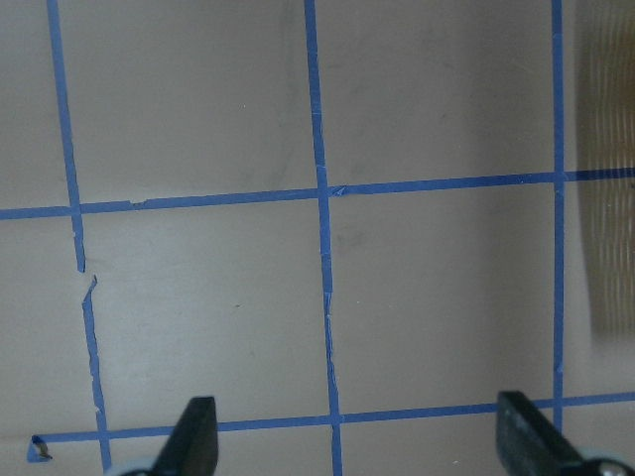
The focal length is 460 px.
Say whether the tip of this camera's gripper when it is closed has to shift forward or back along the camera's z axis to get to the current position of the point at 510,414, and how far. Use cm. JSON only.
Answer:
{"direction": "back", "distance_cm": 2.6}

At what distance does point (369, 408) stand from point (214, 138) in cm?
31.9

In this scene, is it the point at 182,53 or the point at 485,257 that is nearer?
the point at 182,53

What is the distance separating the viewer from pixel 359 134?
1.482 feet

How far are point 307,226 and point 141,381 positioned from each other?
23.6 centimetres

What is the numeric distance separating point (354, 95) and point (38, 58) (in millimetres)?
304

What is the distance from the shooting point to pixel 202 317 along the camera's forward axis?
47.1 cm

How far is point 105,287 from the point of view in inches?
18.33

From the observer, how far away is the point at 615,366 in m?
0.486

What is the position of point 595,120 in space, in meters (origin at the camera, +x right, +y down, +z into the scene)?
(0.272, -0.116, 0.453)

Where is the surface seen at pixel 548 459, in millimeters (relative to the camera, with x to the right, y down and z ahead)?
(56, 54, 112)

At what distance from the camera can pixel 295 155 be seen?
45.3 centimetres

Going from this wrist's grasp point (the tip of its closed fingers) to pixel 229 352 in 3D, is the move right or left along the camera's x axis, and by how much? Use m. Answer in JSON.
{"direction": "left", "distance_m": 0.105}

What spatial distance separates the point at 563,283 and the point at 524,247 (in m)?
0.056

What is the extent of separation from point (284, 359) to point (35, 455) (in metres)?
0.285

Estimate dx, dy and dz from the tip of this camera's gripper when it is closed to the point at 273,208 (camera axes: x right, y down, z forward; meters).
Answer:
(-0.058, -0.087, 0.299)

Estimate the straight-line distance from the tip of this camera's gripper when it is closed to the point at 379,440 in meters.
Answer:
0.371

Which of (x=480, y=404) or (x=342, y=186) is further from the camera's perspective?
(x=480, y=404)

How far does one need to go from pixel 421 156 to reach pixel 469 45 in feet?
0.375

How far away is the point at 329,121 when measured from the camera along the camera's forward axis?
45.0 cm

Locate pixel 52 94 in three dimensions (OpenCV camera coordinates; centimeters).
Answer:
(-25.7, -13.8, 44.2)

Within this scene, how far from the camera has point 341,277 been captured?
469 mm

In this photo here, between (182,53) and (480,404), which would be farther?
(480,404)

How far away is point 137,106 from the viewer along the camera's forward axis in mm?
445

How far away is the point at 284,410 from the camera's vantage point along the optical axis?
48.5 cm
